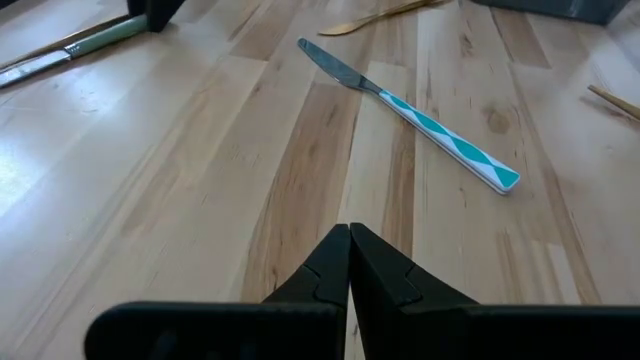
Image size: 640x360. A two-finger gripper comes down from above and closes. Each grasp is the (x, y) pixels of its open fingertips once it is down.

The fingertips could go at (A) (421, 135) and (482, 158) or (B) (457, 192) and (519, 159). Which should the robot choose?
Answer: B

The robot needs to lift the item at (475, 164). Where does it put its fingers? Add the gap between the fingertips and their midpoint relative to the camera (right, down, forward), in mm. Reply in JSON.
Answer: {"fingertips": [[432, 161], [468, 134]], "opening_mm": 45, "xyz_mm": [92, -26, 231]}

